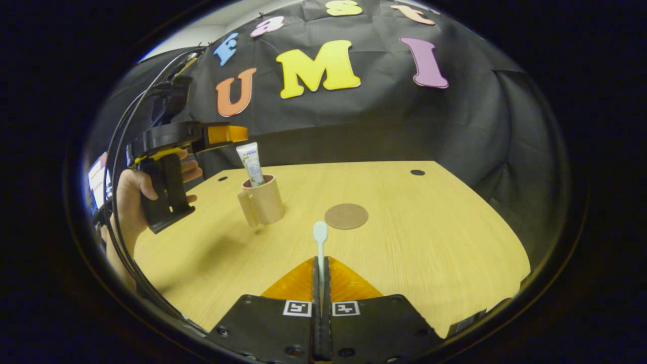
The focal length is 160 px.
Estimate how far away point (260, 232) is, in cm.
31.8
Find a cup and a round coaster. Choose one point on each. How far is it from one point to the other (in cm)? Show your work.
Cup: pixel (259, 198), depth ≈ 30.9 cm
Round coaster: pixel (347, 215), depth ≈ 34.9 cm
Gap in the image plane ≈ 18.6 cm
Depth gap = 34.9 − 30.9 = 4.0 cm
Straight-line distance = √(gap in the image plane² + depth gap²) = √(18.6² + 4.0²) = 19.0 cm
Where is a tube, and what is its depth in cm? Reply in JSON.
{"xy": [248, 150], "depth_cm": 26.2}
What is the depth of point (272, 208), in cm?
33.4
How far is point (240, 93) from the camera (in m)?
0.647
